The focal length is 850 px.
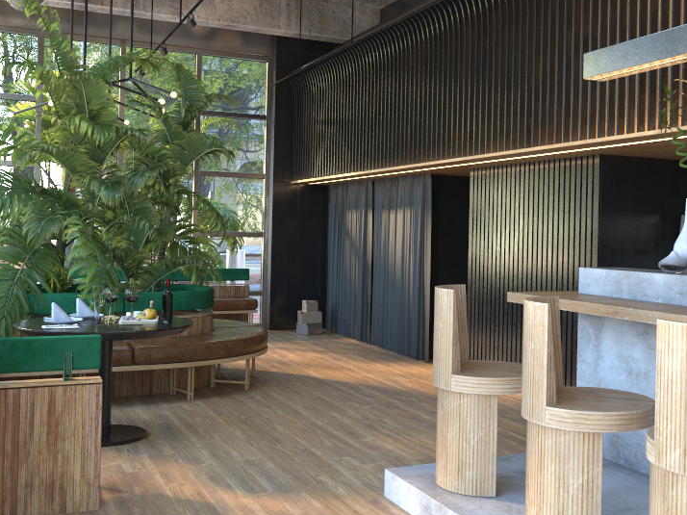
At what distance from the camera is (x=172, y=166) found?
7660mm

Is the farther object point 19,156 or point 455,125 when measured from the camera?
point 455,125

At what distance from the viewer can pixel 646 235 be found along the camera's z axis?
6.64 m

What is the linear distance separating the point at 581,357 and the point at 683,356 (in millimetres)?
2317

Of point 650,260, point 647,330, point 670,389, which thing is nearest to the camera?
point 670,389

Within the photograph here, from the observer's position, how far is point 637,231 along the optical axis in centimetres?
661

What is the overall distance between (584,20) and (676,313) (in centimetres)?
289

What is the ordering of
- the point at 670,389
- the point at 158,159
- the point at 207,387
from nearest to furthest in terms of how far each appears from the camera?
the point at 670,389, the point at 207,387, the point at 158,159

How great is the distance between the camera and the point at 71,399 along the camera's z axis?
14.1 feet

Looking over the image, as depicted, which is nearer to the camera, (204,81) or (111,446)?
(111,446)

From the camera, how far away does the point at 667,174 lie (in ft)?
22.0

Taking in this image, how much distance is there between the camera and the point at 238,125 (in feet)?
39.1

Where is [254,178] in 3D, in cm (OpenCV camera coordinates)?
(-122, -110, 1201)

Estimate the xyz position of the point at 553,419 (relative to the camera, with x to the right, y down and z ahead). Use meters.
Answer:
(0.82, 0.63, 3.28)

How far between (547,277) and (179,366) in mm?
3078

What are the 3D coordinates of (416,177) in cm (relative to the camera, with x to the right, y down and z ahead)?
(80, -89, 941)

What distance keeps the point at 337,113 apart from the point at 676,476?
824 centimetres

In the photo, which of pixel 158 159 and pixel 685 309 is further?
pixel 158 159

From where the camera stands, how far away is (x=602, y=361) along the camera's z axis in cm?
471

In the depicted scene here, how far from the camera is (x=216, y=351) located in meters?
7.08

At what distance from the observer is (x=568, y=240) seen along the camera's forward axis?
22.4 ft

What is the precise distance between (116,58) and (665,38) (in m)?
5.43

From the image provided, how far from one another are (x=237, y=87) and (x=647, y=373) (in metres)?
8.63
